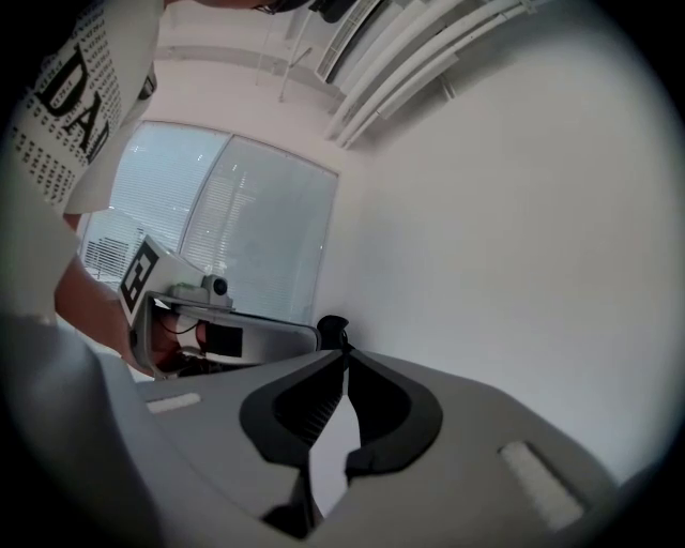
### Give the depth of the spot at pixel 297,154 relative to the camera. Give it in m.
~1.353 metres

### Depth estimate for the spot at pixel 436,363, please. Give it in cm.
~64.4 centimetres

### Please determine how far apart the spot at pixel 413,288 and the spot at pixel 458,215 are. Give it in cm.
~46.0 centimetres

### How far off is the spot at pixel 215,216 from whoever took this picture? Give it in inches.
~41.5 inches

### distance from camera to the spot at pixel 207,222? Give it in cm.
~102.3 centimetres

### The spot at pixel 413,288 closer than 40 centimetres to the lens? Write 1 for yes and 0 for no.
0

